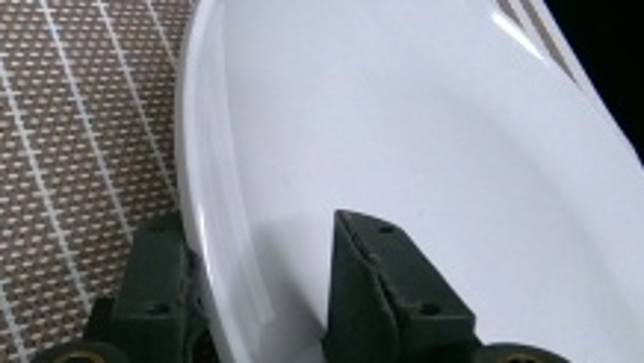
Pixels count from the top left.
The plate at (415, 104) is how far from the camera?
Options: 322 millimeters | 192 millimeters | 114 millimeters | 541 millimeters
192 millimeters
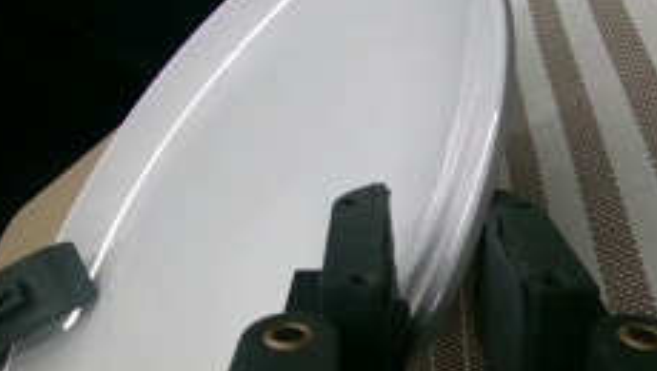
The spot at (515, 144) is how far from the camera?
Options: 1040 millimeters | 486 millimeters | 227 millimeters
227 millimeters
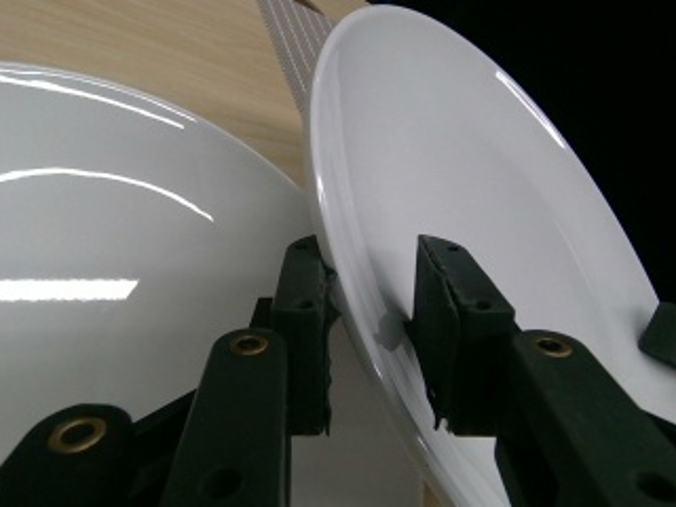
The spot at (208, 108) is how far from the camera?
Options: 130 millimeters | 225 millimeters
225 millimeters
